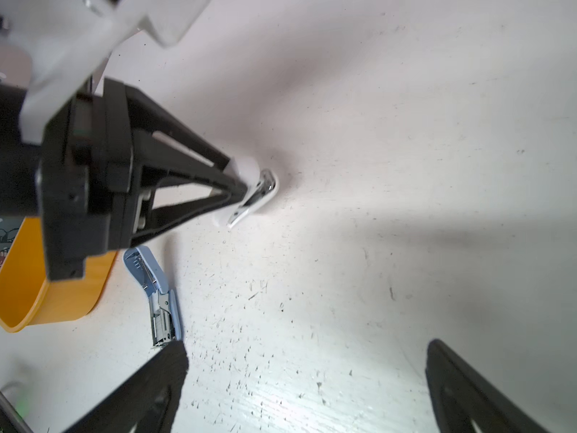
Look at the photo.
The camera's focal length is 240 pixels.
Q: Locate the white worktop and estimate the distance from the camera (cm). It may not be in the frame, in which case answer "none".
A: (410, 188), 18.0 cm
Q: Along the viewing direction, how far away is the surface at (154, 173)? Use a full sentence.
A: The distance between the lens and the surface at (154, 173) is 13.2 cm.
